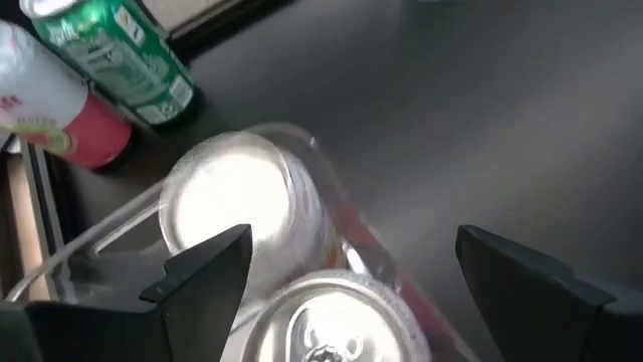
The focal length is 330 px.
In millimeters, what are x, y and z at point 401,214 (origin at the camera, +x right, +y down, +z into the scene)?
(57, 23, 243)

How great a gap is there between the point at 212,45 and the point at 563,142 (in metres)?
0.337

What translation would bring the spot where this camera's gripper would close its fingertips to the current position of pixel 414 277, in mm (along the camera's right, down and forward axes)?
(52, 45, 115)

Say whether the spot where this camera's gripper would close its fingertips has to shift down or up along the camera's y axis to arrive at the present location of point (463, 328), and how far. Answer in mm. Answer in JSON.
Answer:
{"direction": "down", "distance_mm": 74}

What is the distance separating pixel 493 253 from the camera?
0.085 metres

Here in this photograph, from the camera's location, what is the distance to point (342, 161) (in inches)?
10.52

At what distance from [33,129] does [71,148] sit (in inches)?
1.16

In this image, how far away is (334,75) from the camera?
303mm

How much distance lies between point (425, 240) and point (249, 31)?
0.276m

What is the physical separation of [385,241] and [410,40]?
19.4cm

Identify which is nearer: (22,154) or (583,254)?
(583,254)

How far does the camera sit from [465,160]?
252 millimetres

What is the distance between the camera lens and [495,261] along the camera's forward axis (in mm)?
84

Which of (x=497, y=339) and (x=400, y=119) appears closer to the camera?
(x=497, y=339)

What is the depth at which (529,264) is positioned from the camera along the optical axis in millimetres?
75

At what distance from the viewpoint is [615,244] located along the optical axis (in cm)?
21.4

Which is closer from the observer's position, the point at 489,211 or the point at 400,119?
the point at 489,211

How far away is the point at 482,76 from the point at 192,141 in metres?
0.264

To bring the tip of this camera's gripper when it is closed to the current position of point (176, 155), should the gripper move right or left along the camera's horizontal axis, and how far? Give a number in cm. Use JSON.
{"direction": "left", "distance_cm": 14.5}

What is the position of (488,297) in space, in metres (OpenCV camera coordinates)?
(0.045, 0.031, 0.088)

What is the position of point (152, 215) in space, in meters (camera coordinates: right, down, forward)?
(-0.146, 0.027, 0.273)

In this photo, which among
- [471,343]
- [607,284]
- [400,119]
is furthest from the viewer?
[400,119]

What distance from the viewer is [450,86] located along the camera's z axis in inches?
11.02

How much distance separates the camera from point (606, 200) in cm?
22.5

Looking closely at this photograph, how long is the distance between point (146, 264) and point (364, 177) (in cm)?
18.6

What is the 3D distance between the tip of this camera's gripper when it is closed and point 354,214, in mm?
139

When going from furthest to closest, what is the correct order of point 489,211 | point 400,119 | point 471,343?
point 400,119 > point 489,211 > point 471,343
